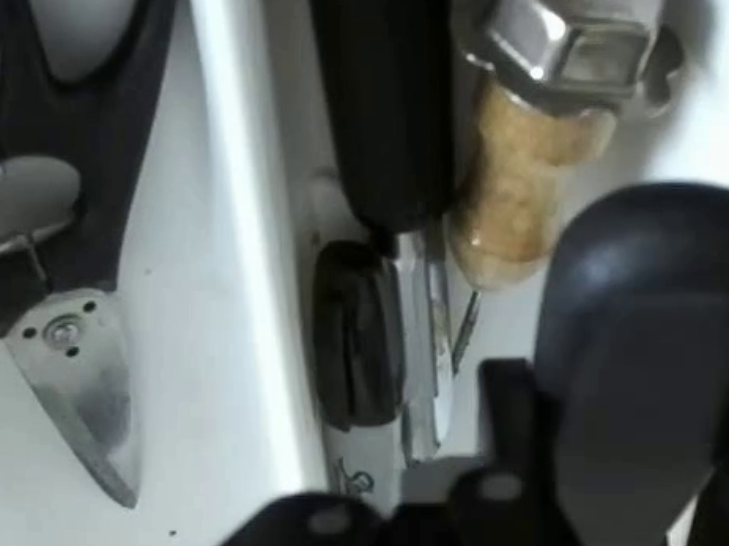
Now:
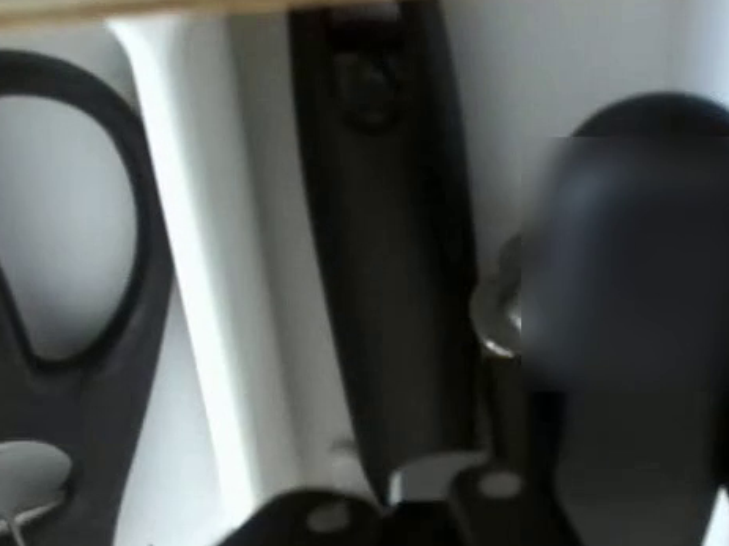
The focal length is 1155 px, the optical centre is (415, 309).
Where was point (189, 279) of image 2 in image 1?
out of view
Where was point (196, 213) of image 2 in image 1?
out of view
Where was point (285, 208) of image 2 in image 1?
out of view
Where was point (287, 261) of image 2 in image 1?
out of view
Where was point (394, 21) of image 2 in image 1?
out of view
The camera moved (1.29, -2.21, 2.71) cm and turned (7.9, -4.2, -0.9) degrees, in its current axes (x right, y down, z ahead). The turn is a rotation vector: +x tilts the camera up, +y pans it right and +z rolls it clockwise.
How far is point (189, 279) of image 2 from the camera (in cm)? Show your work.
Same point in image 1: out of view, so can't triangulate
Estimated depth ≈ 16.2 cm
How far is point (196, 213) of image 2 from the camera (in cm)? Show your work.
Same point in image 1: out of view, so can't triangulate
Estimated depth ≈ 15.4 cm
